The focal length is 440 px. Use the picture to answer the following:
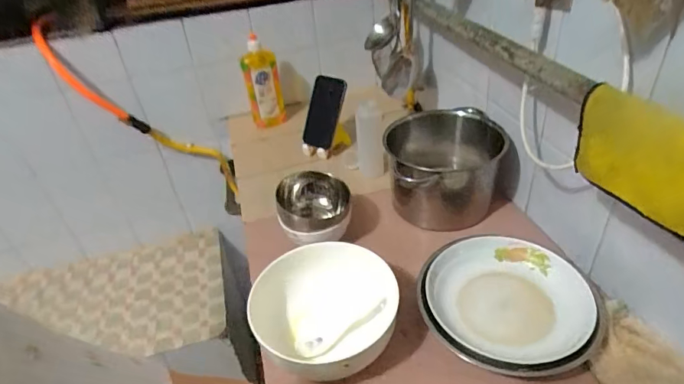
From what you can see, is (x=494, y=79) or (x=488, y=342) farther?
(x=494, y=79)

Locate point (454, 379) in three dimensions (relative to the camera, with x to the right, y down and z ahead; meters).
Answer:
(0.131, 0.220, 0.509)

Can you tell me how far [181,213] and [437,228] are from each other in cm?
81.2

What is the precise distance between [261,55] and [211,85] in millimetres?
145

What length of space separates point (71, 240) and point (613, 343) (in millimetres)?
1207

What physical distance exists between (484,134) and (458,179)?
173mm

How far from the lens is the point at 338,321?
1.914ft

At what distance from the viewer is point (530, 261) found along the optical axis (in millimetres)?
617

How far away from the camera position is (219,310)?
1080mm

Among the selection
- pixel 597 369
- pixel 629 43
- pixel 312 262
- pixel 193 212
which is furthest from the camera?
pixel 193 212

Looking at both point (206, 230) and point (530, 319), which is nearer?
point (530, 319)

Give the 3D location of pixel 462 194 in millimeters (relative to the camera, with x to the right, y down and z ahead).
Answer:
(187, 4, 678)

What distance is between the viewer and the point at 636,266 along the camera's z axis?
1.722 ft

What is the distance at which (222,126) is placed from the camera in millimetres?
1087

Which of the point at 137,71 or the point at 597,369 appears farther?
the point at 137,71

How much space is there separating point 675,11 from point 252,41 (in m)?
0.767

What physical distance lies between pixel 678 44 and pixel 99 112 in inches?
40.14

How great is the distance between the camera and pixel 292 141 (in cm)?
101.8

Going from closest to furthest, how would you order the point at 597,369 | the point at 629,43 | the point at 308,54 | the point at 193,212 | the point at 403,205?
the point at 629,43, the point at 597,369, the point at 403,205, the point at 308,54, the point at 193,212

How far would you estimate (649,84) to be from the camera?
44.9 centimetres

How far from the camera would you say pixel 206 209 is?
4.148 feet

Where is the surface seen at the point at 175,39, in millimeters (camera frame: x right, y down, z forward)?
(-358, -329, 938)

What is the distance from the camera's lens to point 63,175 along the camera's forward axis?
106.6cm
